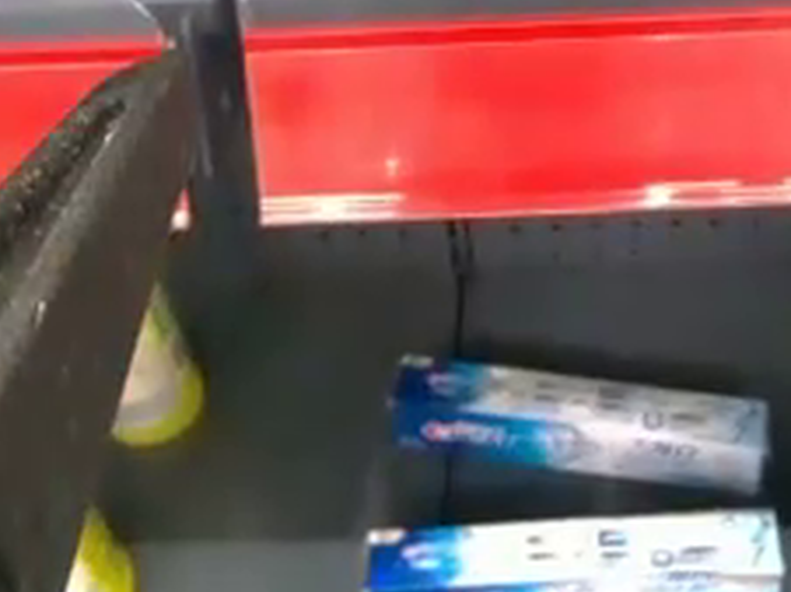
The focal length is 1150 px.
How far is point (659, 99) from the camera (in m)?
0.233
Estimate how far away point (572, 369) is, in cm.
67.5
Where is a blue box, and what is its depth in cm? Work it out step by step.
Position in the image: (533, 572)
Endpoints: (365, 583), (780, 558)
Size in pixels = √((780 − 365)² + (583 − 558)²) = 416 px
Physical size ≈ 20.1 cm
Depth = focal length × physical size ÷ size in pixels = 1150 × 20.1 ÷ 416 = 55.6 cm
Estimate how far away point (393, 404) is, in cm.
62.7
